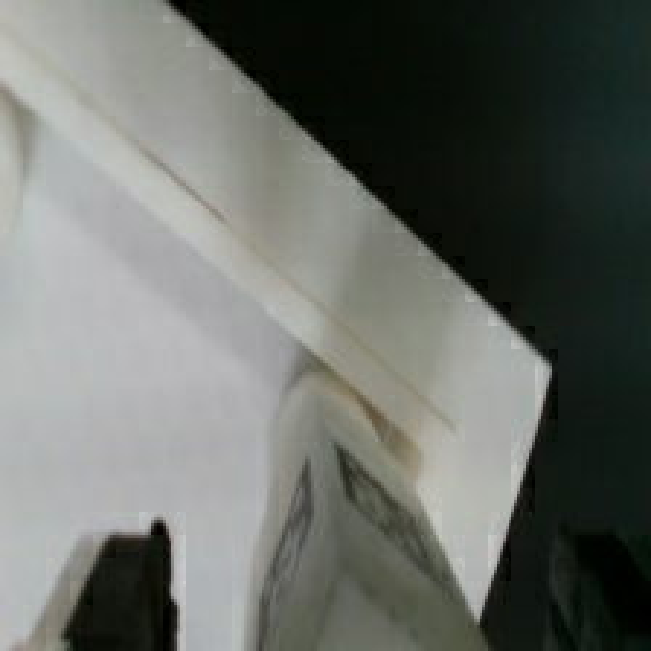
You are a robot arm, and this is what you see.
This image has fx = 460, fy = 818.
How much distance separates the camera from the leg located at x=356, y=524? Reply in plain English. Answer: 7.3 cm or so.
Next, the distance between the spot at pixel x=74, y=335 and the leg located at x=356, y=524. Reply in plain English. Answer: Roughly 10.3 cm.
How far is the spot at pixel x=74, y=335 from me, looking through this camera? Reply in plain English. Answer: It's about 13.6 cm away.
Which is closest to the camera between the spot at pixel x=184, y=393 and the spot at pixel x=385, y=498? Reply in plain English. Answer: The nearer one is the spot at pixel x=385, y=498.
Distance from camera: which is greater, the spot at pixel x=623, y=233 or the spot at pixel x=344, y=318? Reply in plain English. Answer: It would be the spot at pixel x=623, y=233.
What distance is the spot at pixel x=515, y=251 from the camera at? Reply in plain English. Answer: 14.8 cm or so.
